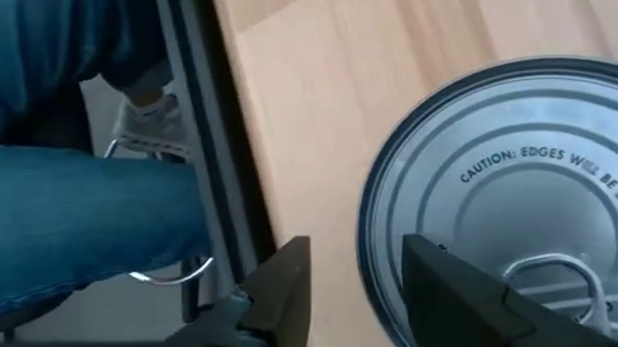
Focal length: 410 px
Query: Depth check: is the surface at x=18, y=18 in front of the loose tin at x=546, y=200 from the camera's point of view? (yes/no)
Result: no
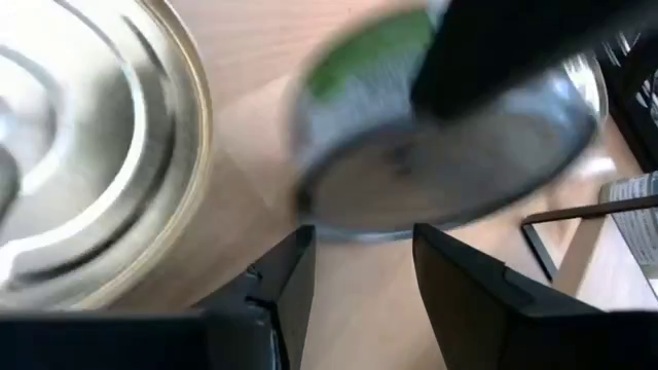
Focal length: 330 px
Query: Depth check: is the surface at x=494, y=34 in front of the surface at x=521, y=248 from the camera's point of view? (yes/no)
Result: yes
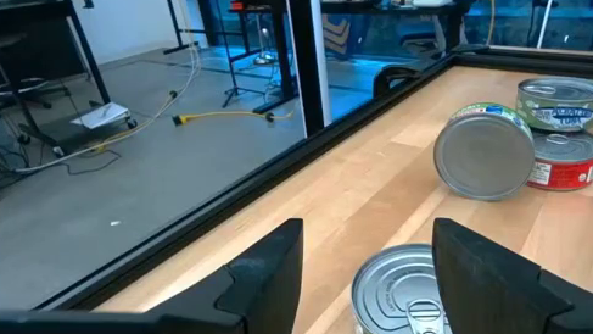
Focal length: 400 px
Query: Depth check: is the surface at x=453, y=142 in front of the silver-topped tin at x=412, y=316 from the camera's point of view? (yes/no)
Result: no
